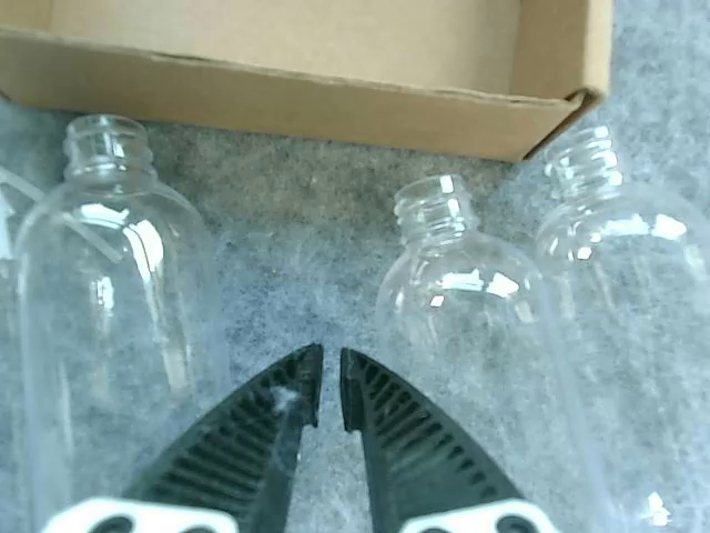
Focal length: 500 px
pixel <89, 394> observed depth	13.1 cm
farther item, pixel <497, 219> vs pixel <19, 31>	Pixel <497, 219>
nearer the camera, pixel <324, 481> or pixel <499, 509>	Pixel <499, 509>
pixel <667, 341> z distance from camera	14.3 cm
pixel <98, 235> range from camera	13.8 cm
